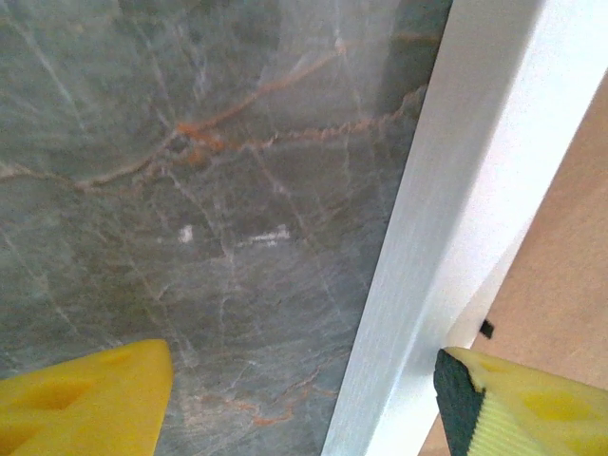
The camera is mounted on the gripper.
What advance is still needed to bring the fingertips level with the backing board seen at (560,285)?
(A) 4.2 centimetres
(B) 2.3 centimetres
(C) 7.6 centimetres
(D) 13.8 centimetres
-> A
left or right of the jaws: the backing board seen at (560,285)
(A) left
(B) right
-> B
